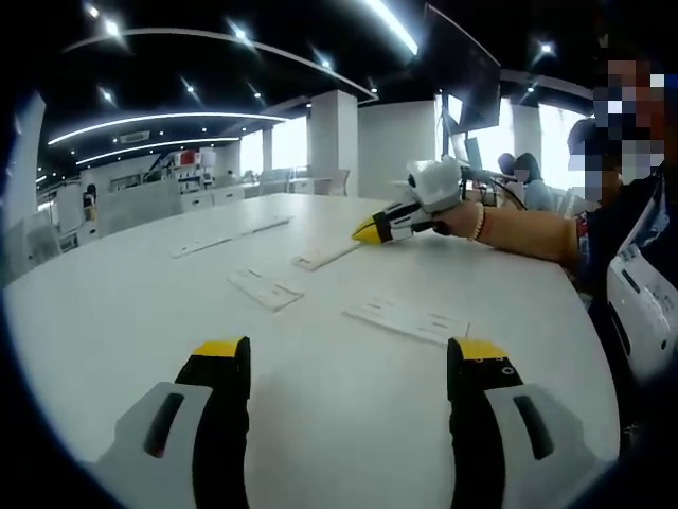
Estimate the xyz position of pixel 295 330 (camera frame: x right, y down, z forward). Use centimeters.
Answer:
(-4.4, 7.0, 18.3)

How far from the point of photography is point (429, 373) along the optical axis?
0.13 meters

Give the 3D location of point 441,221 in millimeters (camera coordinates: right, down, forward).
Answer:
(155, -46, 339)

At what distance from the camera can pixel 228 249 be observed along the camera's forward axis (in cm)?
38.4

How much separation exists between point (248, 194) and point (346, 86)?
10.354 feet

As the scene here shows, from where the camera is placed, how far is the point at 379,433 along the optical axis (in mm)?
93

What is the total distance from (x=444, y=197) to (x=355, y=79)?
449.6cm

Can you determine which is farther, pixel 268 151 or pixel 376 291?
pixel 268 151

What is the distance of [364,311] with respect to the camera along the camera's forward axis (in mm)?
213

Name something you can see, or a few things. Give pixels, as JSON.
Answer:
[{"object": "white table", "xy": [128, 308]}]

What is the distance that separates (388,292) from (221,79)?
4656 mm

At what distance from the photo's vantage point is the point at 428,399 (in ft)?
0.37

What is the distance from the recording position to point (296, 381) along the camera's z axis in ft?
0.43

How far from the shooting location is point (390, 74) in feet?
10.56

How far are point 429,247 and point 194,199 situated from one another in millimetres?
2501

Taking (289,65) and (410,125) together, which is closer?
(289,65)

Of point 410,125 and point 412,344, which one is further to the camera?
point 410,125

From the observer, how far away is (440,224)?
0.34 m
